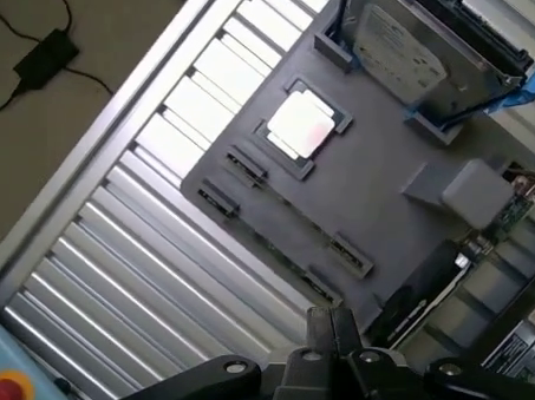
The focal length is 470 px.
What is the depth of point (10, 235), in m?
0.398
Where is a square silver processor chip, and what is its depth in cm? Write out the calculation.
Position in the image: (301, 122)
Opposite edges: (281, 149), (320, 100)
Size in the image = sqrt((320 - 281)^2 + (149 - 100)^2) = 63 px
Real size ≈ 4.9 cm
Depth = focal length * real size / size in the image = 470 * 4.9 / 63 = 36.6 cm
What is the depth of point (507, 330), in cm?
36.4
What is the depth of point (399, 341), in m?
0.306
